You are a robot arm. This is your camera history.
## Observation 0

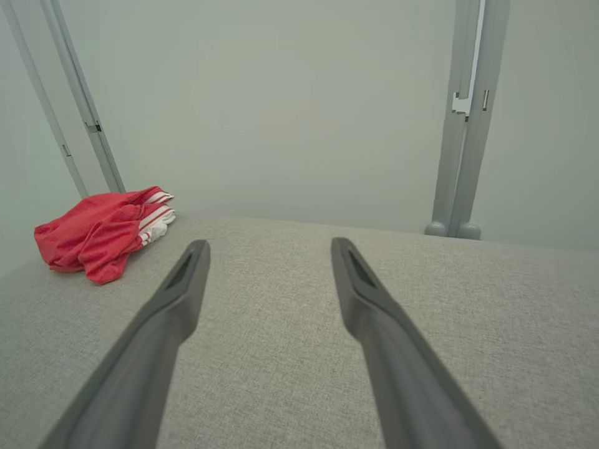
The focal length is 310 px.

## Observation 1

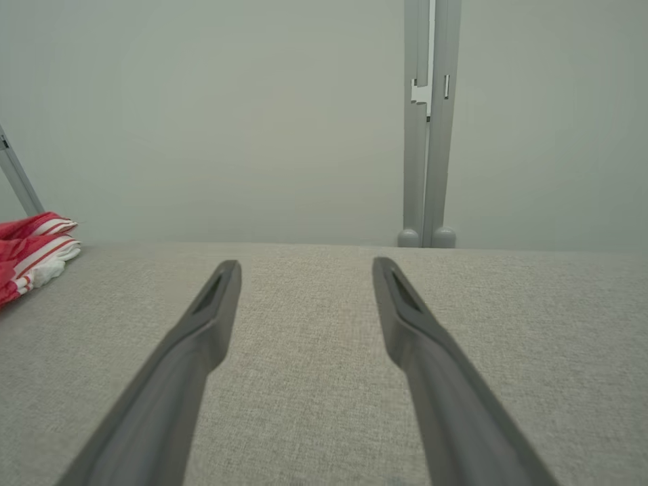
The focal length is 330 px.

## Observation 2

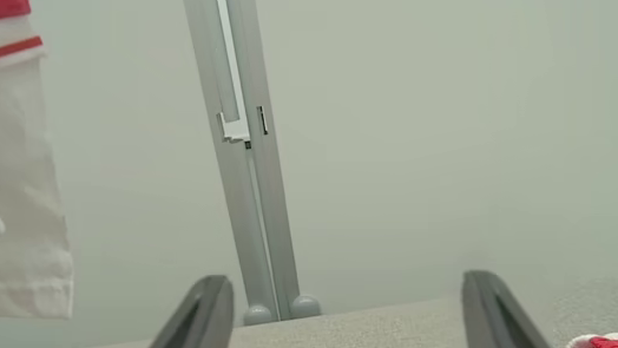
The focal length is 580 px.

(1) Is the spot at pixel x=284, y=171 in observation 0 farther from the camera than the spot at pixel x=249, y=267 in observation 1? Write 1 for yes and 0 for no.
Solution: 1
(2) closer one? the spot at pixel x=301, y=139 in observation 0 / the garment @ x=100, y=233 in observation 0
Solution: garment @ x=100, y=233 in observation 0
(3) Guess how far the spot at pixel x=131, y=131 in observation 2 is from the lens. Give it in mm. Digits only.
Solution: 721
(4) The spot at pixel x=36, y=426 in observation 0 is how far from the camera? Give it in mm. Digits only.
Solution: 209
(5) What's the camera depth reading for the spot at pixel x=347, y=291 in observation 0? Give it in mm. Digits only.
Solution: 89
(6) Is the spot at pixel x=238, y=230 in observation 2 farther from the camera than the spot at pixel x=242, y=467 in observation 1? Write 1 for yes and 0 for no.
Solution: 1
